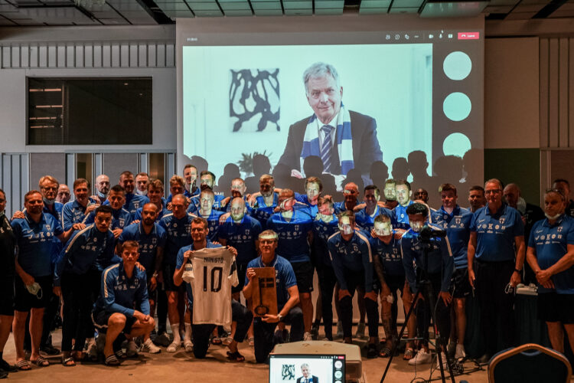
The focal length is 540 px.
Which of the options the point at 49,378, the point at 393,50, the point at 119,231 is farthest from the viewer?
the point at 393,50

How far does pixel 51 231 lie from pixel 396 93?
4.88 metres

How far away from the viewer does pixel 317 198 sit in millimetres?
6441

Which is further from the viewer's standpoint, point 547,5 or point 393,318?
point 547,5

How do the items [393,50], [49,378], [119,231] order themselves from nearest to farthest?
1. [49,378]
2. [119,231]
3. [393,50]

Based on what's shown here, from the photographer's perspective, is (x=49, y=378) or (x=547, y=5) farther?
(x=547, y=5)

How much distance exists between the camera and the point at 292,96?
784 cm

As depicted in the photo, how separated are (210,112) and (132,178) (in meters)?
1.65

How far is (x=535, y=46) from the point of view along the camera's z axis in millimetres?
8078

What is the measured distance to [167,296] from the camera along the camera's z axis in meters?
6.14

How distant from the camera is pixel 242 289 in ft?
19.1

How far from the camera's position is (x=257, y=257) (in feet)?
18.6

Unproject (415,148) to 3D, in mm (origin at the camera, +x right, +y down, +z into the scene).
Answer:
(1817, -613, 7695)

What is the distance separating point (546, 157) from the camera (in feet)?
27.3

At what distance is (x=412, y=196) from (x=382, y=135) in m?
1.05

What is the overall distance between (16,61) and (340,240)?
631 cm

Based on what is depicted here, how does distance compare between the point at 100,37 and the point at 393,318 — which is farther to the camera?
the point at 100,37

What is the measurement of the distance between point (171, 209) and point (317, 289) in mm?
2366

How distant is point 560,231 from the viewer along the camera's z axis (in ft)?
16.0

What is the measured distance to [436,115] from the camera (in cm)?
772

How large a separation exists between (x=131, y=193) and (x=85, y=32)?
133 inches

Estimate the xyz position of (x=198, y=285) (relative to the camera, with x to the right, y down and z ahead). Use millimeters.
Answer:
(-911, 967, 5598)

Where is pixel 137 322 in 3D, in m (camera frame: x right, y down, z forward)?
(-1.51, 1.32, 5.49)
